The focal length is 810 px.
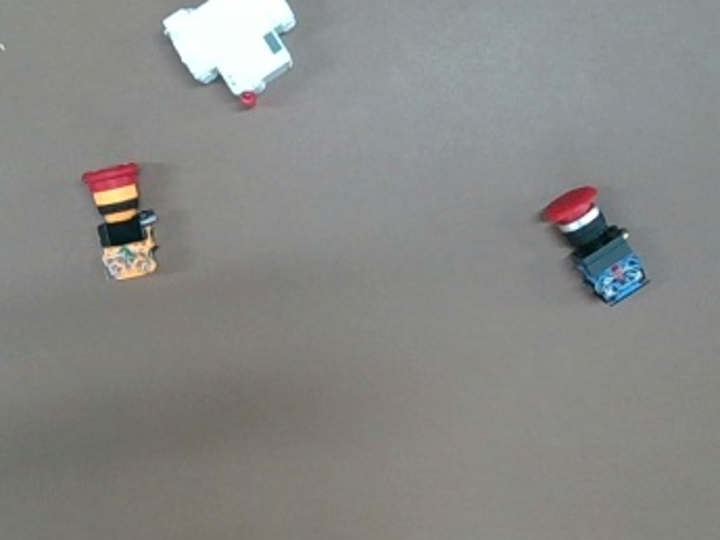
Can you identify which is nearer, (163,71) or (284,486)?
(163,71)

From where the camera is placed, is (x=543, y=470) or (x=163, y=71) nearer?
(x=163, y=71)

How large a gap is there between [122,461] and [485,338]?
283 mm

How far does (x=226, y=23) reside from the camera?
52.0cm

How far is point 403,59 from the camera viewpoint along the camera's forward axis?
559mm

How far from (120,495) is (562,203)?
0.386 m

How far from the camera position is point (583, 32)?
1.836 feet

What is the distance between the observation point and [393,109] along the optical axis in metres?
0.564

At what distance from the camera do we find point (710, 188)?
0.576 metres

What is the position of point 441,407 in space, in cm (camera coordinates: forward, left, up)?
(59.4, -5.9, -10.1)

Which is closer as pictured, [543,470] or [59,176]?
[59,176]

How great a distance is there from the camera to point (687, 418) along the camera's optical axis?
0.599 metres

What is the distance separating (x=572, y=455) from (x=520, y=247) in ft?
0.528

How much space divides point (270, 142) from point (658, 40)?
27.6cm

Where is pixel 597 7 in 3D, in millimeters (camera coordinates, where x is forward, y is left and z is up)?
(558, -162, 180)

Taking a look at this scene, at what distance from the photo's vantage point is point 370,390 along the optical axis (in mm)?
591

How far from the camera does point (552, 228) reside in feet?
1.896

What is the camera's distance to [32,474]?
593mm

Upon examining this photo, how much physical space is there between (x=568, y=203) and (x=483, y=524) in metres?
0.247

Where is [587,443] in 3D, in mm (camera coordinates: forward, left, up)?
(600, -167, -128)
